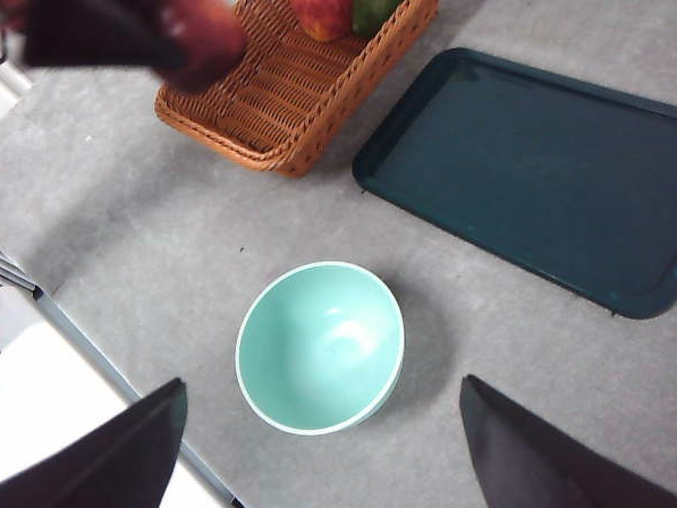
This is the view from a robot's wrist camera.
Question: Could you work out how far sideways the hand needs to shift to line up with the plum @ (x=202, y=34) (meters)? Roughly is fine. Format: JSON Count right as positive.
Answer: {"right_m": -0.07}

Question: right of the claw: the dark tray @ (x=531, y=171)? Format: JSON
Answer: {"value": true}

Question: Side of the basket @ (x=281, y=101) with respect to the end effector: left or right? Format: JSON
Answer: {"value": "left"}

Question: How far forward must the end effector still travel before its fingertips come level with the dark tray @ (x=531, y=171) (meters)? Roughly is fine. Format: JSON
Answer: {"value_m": 0.29}

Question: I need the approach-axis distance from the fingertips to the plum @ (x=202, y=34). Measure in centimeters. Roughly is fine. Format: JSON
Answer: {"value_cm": 23}

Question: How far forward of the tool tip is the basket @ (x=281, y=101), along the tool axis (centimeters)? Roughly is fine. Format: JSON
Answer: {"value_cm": 44}

